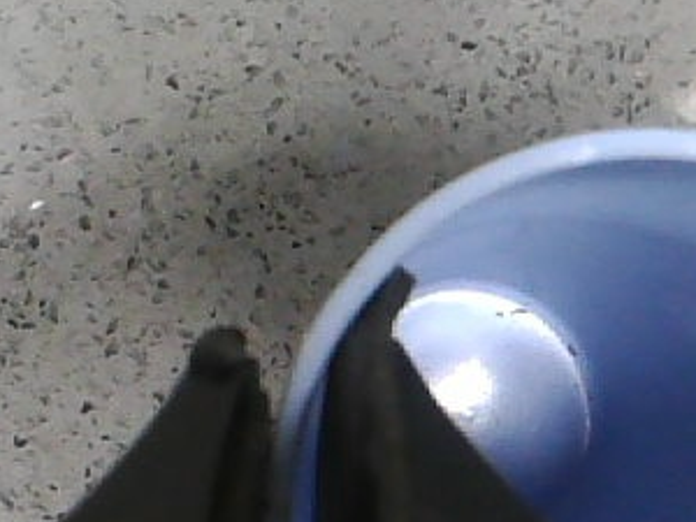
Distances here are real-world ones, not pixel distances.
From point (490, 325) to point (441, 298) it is 10 mm.
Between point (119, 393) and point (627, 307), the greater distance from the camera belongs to point (119, 393).
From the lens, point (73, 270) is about 224 mm away.
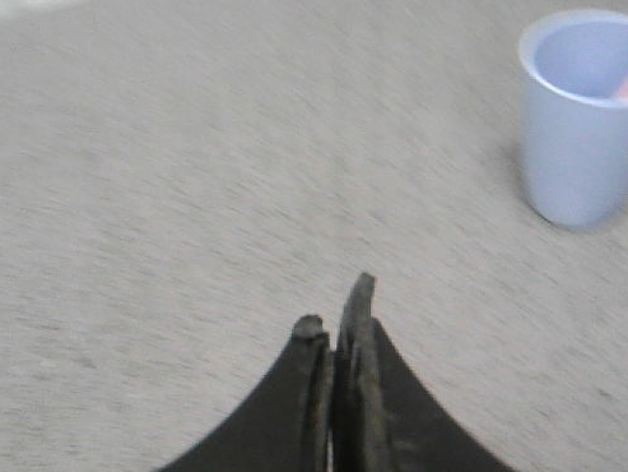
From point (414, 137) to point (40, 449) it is 316 mm.
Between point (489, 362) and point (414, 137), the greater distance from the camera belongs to point (414, 137).
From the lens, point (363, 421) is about 87 mm away.
